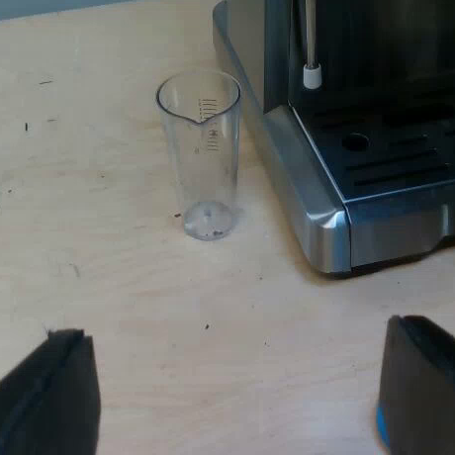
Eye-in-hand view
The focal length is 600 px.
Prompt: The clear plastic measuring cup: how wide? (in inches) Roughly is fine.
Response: approximately 2 in

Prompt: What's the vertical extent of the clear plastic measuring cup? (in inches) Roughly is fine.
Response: approximately 4 in

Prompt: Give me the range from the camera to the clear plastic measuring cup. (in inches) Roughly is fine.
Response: approximately 16 in

